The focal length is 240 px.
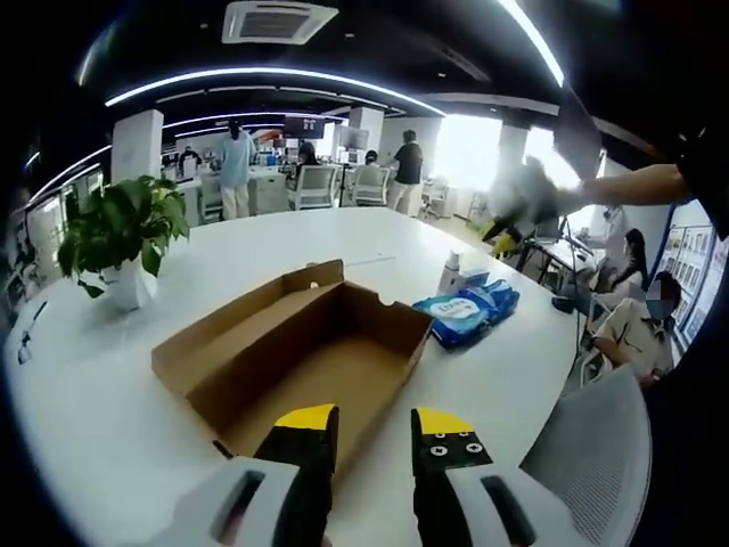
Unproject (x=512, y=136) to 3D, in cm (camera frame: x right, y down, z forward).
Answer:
(246.2, -288.9, 308.1)

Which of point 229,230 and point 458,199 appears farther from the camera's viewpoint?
point 458,199

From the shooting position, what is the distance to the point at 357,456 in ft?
0.762

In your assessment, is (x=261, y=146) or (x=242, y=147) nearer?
(x=242, y=147)

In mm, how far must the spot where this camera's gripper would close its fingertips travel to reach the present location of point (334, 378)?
215

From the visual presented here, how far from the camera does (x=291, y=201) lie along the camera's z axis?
8.372 feet

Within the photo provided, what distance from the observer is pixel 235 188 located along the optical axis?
209.9cm

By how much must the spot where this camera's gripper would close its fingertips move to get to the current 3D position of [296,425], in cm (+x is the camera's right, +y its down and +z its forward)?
(-2.8, 0.0, -4.3)

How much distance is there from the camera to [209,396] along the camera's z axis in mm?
197

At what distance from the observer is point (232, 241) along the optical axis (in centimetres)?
68.4

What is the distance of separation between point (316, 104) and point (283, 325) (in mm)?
6489

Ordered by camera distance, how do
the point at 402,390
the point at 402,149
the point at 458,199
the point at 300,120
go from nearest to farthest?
1. the point at 402,390
2. the point at 300,120
3. the point at 402,149
4. the point at 458,199

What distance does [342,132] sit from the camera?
291.6cm

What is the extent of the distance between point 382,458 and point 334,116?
22.569ft

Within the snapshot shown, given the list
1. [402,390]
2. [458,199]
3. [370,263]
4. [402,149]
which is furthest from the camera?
[458,199]

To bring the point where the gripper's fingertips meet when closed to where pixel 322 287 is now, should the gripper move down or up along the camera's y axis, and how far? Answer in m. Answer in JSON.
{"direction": "up", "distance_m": 0.065}

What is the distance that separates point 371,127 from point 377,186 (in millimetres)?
2820

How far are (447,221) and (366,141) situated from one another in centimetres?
203.8

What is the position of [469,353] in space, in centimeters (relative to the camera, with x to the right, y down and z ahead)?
(17.1, 10.4, 40.3)

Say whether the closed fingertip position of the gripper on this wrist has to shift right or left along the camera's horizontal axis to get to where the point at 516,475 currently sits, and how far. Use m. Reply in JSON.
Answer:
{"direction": "right", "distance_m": 0.046}

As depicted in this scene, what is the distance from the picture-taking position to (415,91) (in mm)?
3391

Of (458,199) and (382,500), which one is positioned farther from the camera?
(458,199)

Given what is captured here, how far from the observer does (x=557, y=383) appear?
1.137 feet

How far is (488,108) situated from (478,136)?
0.643 meters

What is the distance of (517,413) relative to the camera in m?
0.295

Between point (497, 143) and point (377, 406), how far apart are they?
4831 millimetres

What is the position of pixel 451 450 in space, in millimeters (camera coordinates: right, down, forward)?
(27, 54, 68)
